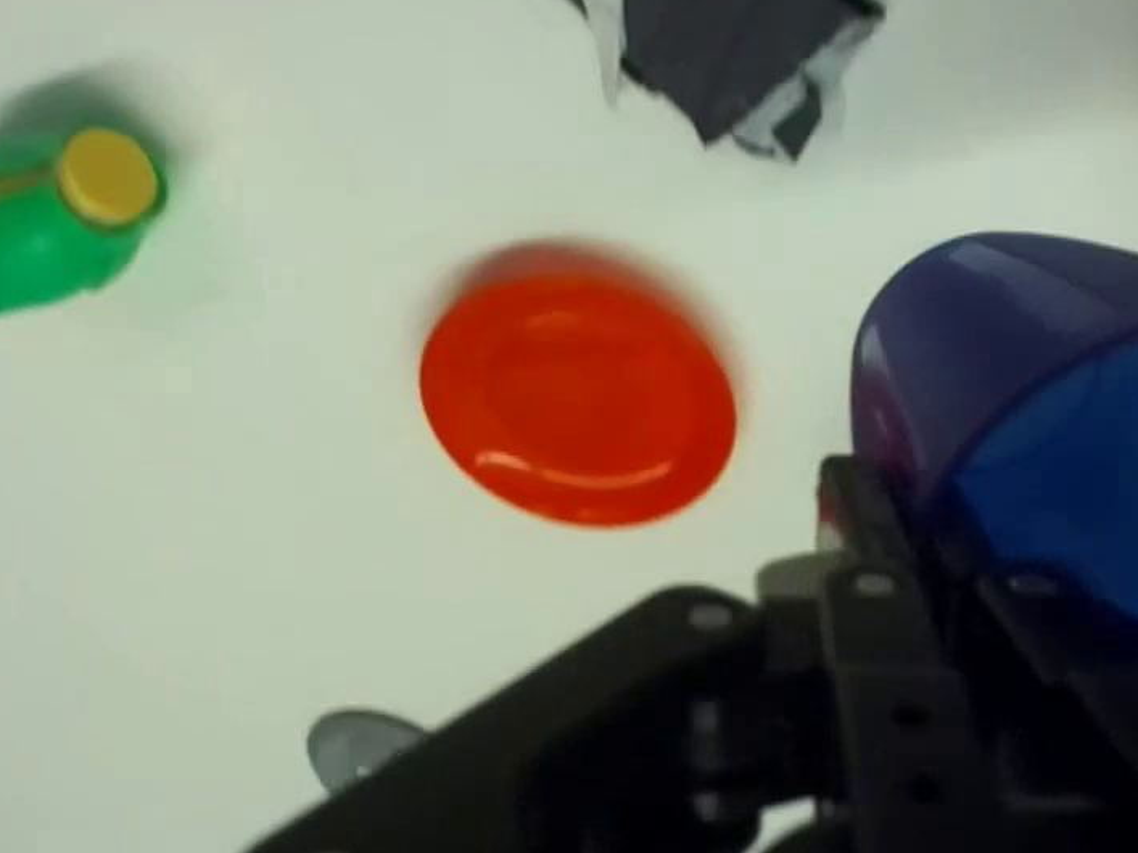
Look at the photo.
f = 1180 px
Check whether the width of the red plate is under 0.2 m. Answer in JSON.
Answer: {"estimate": true}
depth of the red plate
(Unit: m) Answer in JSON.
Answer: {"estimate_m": 0.352}
